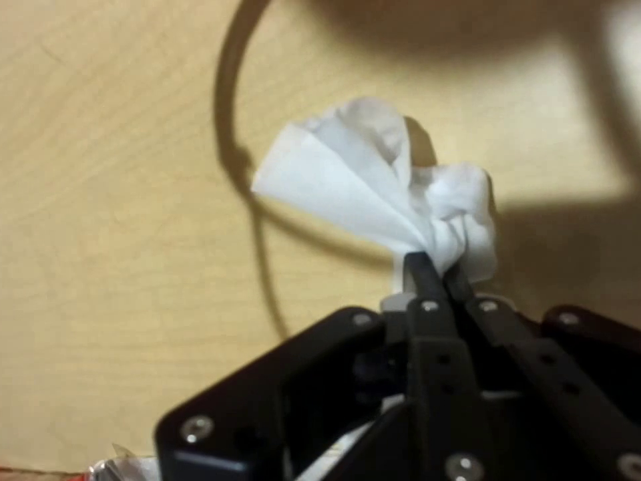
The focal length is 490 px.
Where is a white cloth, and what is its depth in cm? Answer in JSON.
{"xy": [377, 190], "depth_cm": 15.6}
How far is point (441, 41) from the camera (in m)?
0.159
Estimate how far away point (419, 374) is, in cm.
9.3
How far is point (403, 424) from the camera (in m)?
0.088
